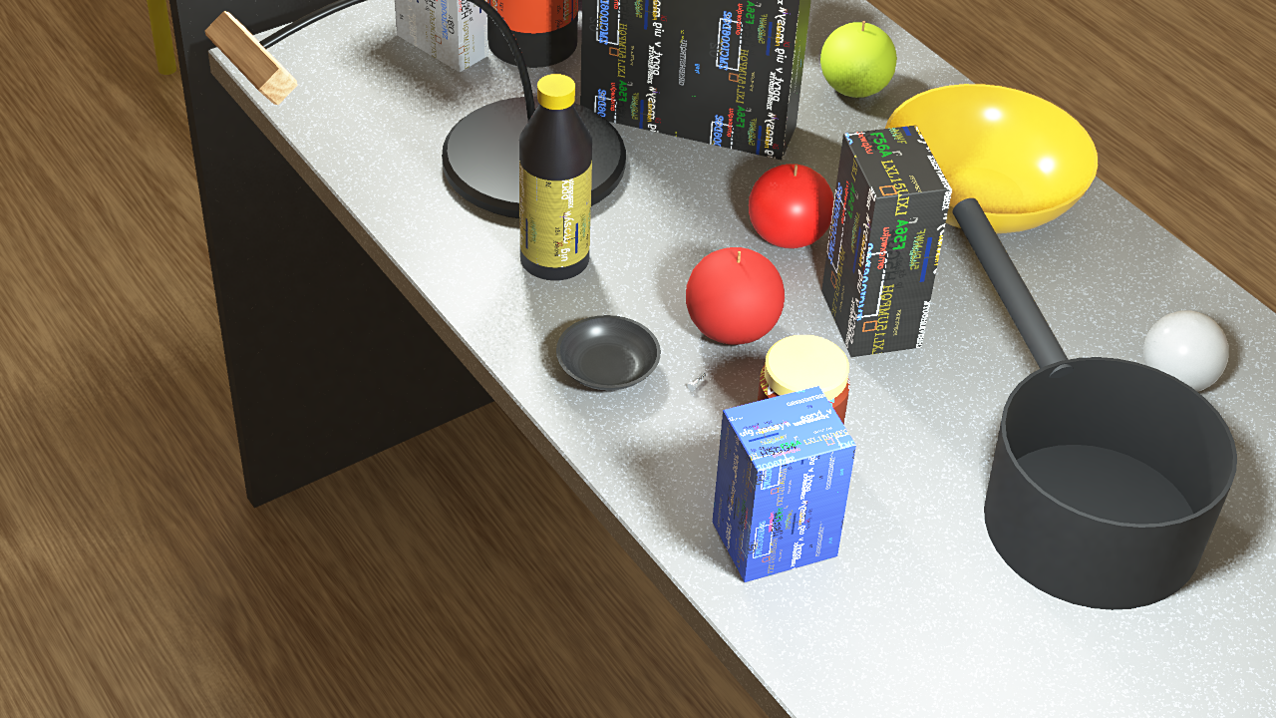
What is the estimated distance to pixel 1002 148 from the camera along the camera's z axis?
1.782 meters

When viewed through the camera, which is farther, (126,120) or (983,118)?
(126,120)

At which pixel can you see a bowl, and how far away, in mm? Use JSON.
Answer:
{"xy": [1003, 152], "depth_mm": 1781}

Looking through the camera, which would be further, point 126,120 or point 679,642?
point 126,120

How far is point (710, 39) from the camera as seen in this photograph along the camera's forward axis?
171.2cm

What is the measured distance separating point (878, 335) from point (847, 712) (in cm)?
36.2

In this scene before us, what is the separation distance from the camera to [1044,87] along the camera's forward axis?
120.54 inches

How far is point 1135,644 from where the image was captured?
139.2cm

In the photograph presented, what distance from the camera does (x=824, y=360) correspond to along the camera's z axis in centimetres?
144.4

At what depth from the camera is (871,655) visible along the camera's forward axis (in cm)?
137.6

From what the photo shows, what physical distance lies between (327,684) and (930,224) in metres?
1.012

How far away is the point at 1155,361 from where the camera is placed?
60.99 inches

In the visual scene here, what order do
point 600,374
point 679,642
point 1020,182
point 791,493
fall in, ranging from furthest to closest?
point 679,642, point 1020,182, point 600,374, point 791,493

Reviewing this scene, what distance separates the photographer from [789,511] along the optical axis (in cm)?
137.9

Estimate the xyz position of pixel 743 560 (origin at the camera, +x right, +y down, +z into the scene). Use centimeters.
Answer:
(7.7, 14.7, 141.0)

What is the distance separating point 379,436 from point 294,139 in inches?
28.33

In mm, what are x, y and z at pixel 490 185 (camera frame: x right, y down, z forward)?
(-130, -153, 1708)

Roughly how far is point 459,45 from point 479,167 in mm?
168
